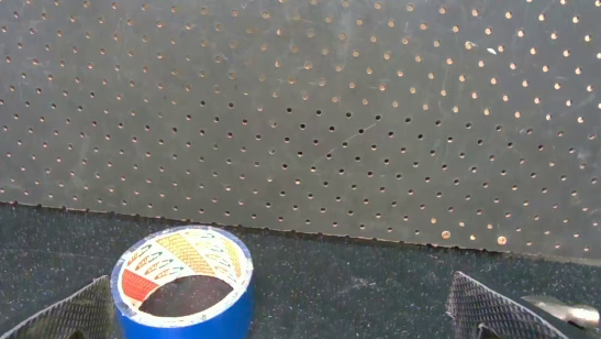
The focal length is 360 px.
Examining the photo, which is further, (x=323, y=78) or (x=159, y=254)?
(x=323, y=78)

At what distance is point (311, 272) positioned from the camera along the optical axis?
1.019 feet

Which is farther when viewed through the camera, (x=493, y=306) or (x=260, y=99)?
(x=260, y=99)

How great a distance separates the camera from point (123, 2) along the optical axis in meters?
0.30

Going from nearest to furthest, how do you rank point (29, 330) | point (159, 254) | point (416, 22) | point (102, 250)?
point (29, 330) → point (159, 254) → point (416, 22) → point (102, 250)

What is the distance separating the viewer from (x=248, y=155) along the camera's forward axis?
332 millimetres

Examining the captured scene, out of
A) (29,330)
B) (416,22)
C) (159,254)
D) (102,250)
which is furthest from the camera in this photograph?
(102,250)

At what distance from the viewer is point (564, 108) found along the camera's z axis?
306 mm

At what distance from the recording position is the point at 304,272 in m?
0.31

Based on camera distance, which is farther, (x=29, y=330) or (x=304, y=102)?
(x=304, y=102)

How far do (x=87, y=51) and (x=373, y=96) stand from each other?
0.26 metres

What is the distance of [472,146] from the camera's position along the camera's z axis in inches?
12.55

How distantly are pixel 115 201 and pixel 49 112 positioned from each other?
0.344ft

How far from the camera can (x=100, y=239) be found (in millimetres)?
324

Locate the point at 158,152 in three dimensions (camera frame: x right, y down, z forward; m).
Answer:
(-0.135, -0.016, 0.336)

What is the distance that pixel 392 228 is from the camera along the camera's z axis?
1.134 feet

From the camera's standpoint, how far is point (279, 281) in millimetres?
299

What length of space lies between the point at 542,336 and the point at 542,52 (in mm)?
295

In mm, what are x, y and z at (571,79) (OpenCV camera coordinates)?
(218, -72, 299)

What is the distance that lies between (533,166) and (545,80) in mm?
73

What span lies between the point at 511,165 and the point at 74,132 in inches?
15.92

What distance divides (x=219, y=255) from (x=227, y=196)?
81 mm

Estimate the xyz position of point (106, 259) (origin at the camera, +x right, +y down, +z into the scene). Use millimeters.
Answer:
(-171, 79, 306)
